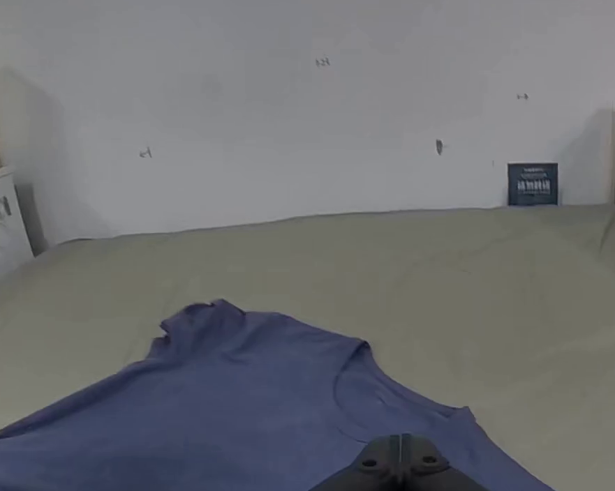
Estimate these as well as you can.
[INFO] deeper of the point at (396, 448) and the point at (337, 19): point at (337, 19)
[INFO] distance from the point at (514, 97) to the point at (267, 397) (millimetres): 1095
[INFO] the point at (267, 397) or the point at (514, 97) farther away: point at (514, 97)
[INFO] lens-to-point at (257, 153) distance (millimetres): 1243
[INFO] the point at (153, 255) camera distance (millimetres): 1035
